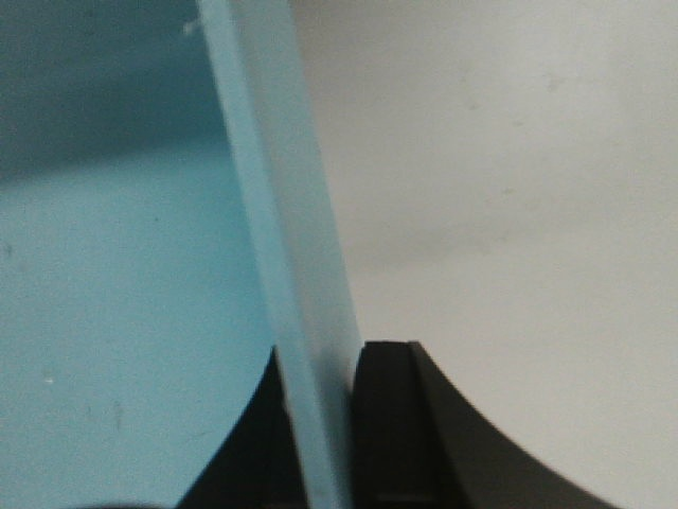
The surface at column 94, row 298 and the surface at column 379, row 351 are 12.9 centimetres apart.
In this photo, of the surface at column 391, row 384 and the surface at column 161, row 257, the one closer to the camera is the surface at column 391, row 384.
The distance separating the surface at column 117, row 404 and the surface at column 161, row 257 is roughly 5.6 centimetres.
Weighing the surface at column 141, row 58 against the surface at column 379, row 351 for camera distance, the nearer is the surface at column 379, row 351.
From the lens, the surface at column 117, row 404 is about 19.2 centimetres away.
